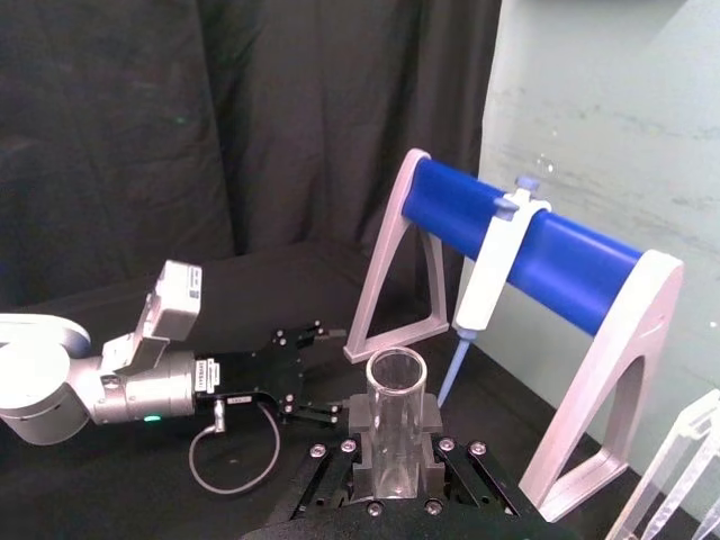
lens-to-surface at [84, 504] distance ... 16.2 inches
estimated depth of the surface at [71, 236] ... 26.5 inches
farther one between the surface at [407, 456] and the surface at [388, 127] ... the surface at [388, 127]
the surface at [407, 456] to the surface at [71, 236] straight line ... 28.0 inches
